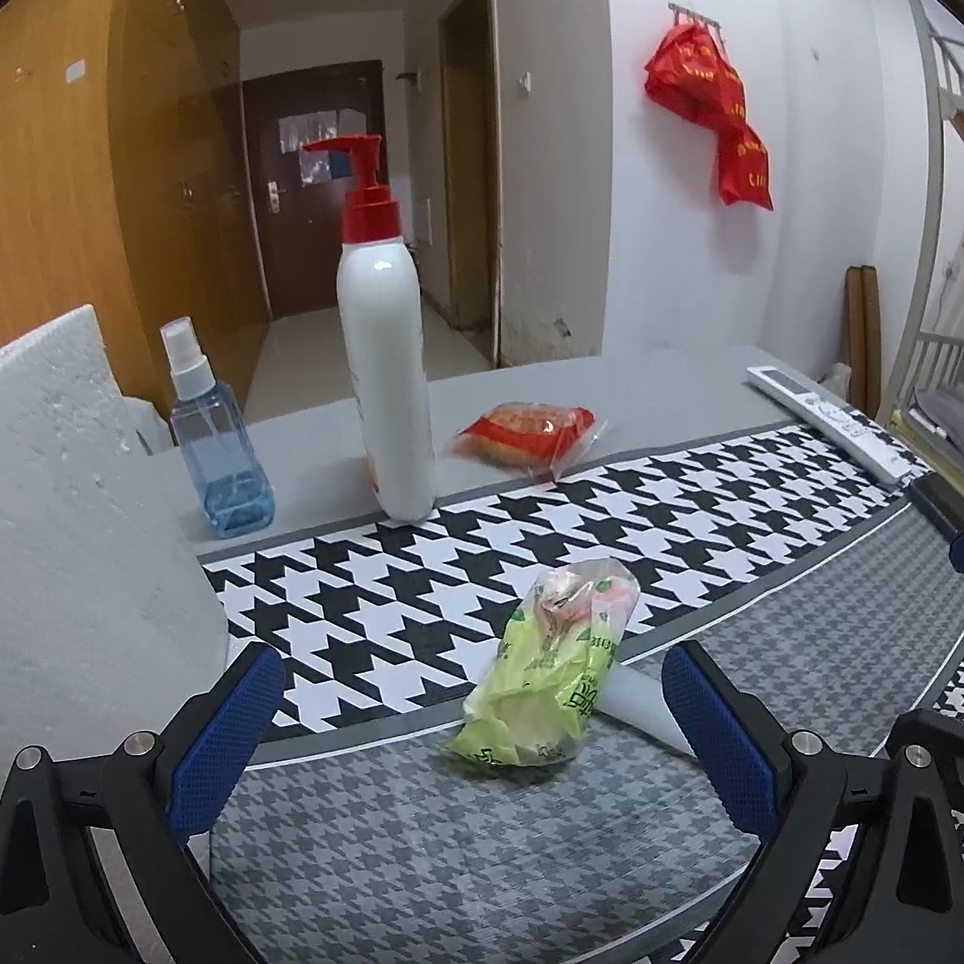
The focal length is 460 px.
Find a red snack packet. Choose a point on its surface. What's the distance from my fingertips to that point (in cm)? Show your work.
Where the fingertips would meet: pixel (471, 629), depth ~ 13.1 cm
Red snack packet: pixel (529, 431), depth ~ 28.2 cm
Ahead = object depth - fingertip depth = 28.2 - 13.1 = 15.1 cm
Right of the fingertips ~ 3.6 cm
Down from the fingertips ~ -8.3 cm
Distance = sqrt(ahead**2 + right**2 + down**2) = sqrt(15.1**2 + 3.6**2 + (-8.3)**2) = 17.6 cm
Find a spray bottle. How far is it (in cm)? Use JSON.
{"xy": [217, 446], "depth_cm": 22.1}
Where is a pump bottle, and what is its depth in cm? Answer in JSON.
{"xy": [390, 364], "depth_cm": 19.5}
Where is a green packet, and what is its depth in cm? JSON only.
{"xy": [548, 668], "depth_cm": 13.6}
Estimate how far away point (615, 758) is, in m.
0.150
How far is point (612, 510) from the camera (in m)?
0.256
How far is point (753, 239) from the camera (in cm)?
114.0
